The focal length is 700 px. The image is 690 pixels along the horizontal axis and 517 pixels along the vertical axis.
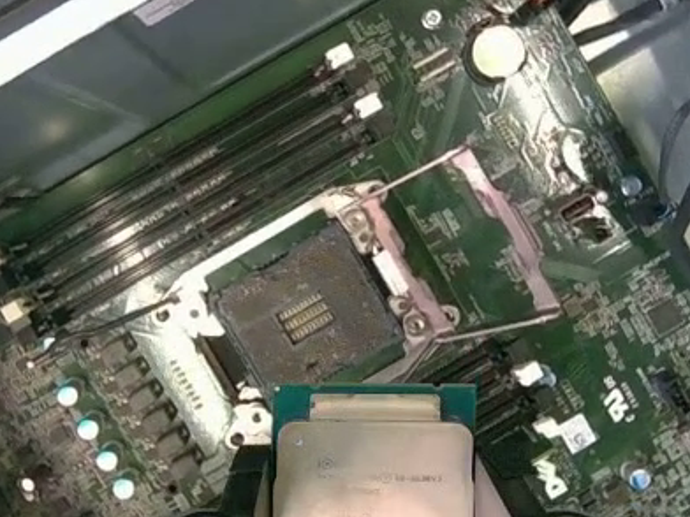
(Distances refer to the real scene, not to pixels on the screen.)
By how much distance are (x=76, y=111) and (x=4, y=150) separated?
0.082 ft

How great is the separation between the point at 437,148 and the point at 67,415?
0.177m

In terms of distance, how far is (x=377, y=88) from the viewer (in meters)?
0.263

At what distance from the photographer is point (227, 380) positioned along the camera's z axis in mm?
271

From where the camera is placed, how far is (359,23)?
26.2 cm

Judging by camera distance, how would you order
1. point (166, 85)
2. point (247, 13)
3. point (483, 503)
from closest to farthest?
1. point (483, 503)
2. point (247, 13)
3. point (166, 85)

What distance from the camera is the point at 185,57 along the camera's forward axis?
202mm

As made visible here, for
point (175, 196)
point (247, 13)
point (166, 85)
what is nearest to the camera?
point (247, 13)

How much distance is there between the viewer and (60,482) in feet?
0.903

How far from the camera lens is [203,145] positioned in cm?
26.2

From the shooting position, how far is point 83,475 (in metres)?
0.275

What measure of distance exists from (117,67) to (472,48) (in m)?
0.140

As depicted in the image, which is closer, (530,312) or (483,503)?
(483,503)

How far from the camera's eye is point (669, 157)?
0.285m

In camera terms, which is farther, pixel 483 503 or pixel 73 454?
pixel 73 454

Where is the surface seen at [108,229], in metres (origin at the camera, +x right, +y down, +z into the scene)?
(-0.090, -0.011, 0.264)

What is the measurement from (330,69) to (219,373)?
0.402ft

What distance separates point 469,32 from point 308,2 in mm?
74

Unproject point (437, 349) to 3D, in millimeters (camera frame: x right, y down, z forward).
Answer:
(36, 35, 275)

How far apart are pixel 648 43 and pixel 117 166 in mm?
219

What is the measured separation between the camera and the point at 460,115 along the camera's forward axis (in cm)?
26.7

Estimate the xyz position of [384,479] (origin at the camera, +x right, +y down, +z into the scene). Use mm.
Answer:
(8, 48, 155)
